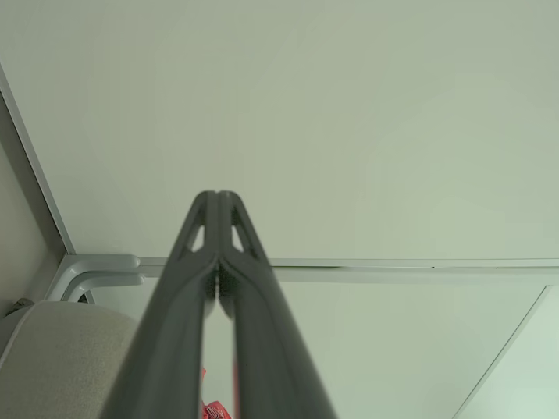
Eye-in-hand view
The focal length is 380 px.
pixel 298,101 compared to pixel 69,246, nearer: pixel 298,101
depth reading for pixel 312,246 (cm): 90
pixel 439,171/pixel 471,4 closer to camera: pixel 471,4
